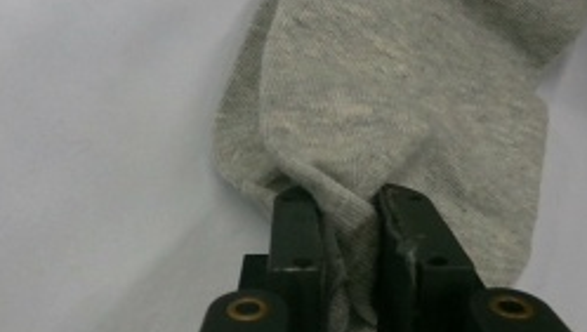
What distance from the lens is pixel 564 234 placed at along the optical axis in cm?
13.7

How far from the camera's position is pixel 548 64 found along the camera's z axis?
0.166 metres

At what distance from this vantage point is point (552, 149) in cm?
15.0

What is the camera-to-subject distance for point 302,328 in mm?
71

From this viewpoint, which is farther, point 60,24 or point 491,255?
point 60,24

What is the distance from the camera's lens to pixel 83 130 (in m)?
0.122

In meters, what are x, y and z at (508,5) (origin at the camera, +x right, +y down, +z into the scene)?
(0.064, -0.047, 0.152)

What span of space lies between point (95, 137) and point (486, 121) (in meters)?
0.099

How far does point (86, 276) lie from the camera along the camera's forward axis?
0.351ft

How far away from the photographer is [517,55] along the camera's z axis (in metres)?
0.156

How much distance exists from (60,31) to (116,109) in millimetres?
27

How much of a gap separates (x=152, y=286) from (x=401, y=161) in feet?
0.194

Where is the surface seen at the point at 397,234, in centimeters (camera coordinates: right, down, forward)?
(1.7, 1.1, 8.1)

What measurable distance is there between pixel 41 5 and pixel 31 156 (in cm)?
4.5

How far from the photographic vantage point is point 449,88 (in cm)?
13.6

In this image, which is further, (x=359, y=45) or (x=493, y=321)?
(x=359, y=45)

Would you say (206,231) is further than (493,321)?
Yes
